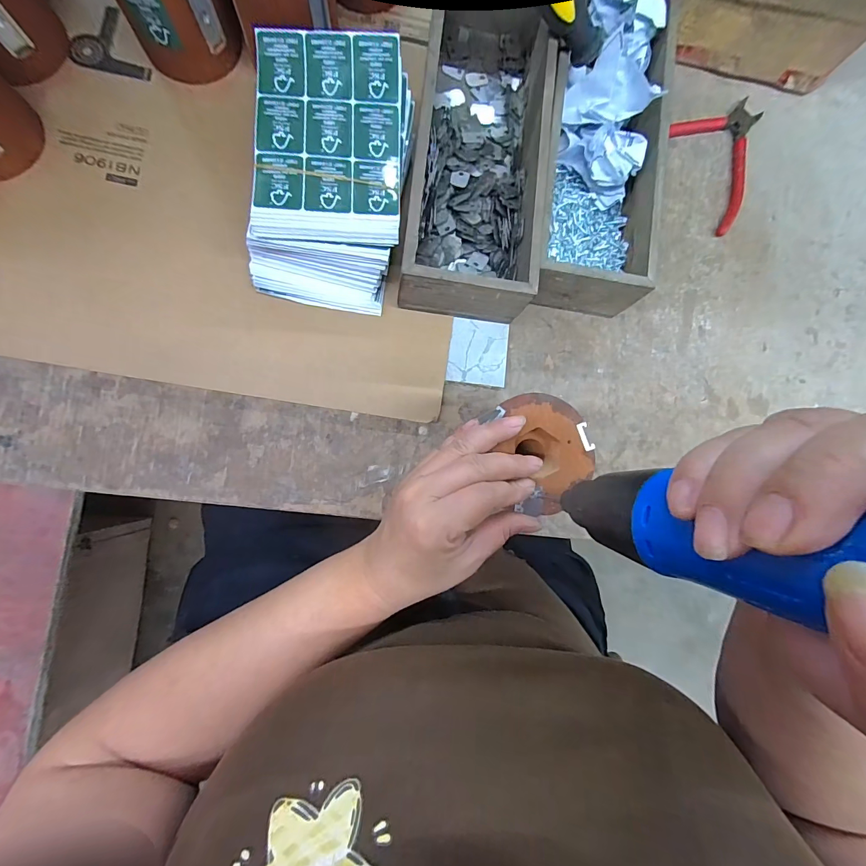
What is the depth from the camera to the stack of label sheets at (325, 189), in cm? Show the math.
Edge pixels: (332, 31), (320, 307)
Real span across the view ≈ 21.9 cm
Span in the image = √((332 - 320)² + (307 - 31)²) = 276 px
Focal length ≈ 390 px
Distance = focal length · real span / span in the image = 390 · 21.9 / 276 = 30.9 cm
